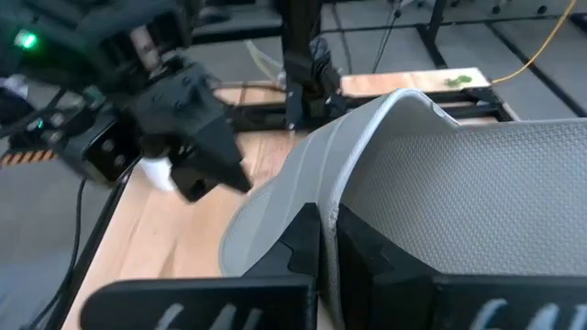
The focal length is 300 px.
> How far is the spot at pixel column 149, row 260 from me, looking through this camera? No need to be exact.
around 0.44 m
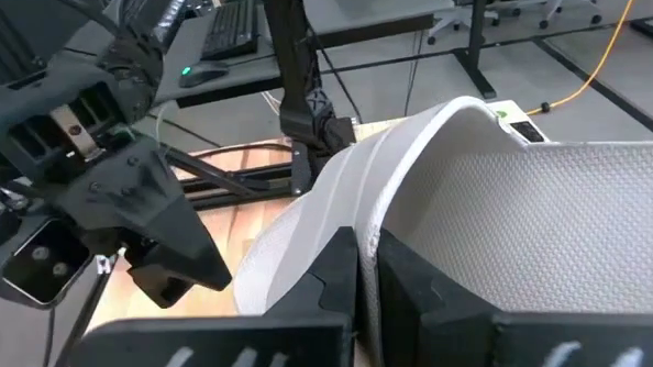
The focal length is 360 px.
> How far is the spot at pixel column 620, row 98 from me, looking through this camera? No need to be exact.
around 2.09 m
